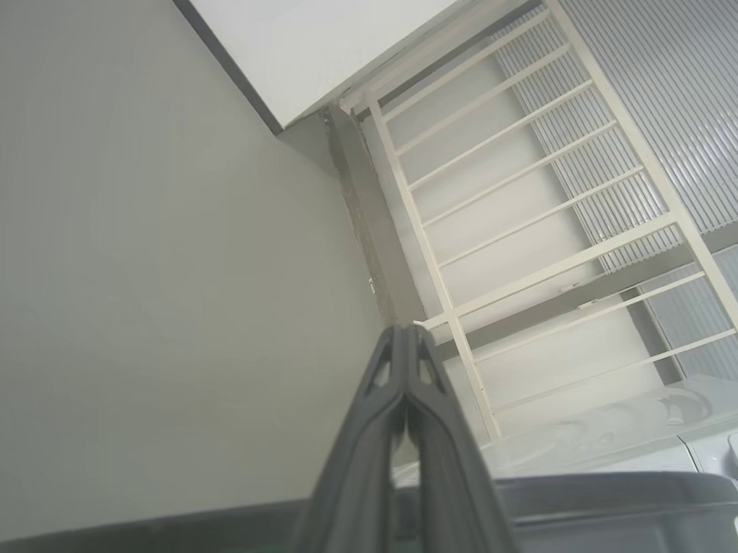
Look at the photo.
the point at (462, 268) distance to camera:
48.0 in
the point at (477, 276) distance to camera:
46.8 in
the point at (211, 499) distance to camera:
25.4 in
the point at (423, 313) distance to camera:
51.3 in
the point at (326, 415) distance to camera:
36.0 in
